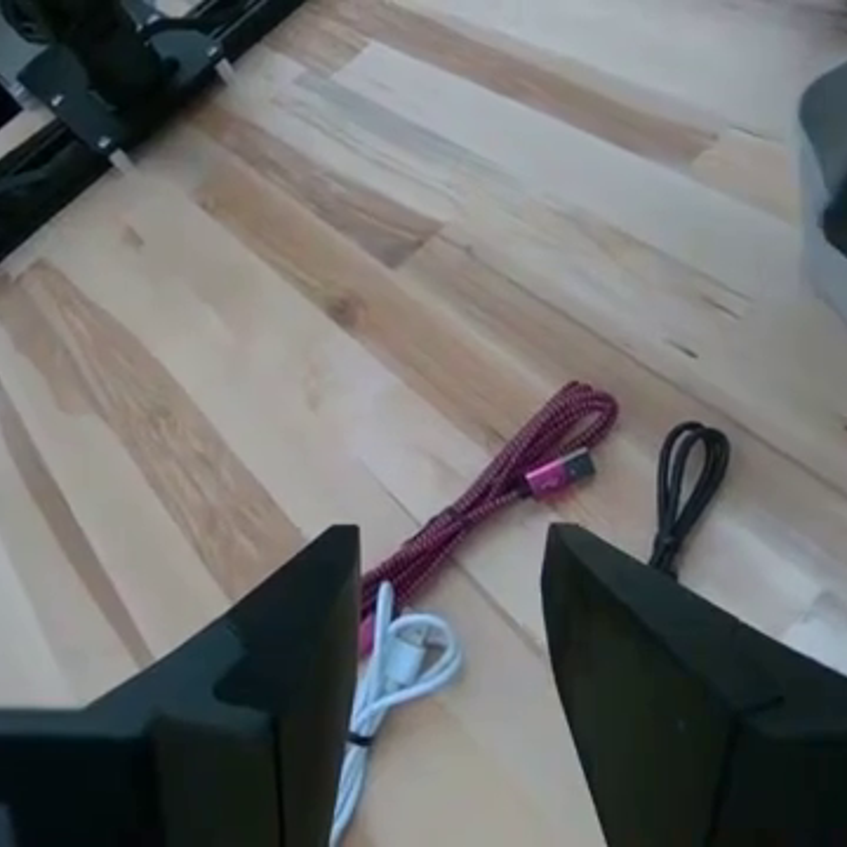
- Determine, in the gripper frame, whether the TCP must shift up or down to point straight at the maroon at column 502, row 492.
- Down
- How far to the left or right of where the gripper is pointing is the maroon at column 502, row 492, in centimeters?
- Right by 4.0 centimeters
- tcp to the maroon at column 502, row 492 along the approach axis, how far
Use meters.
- 0.201 meters
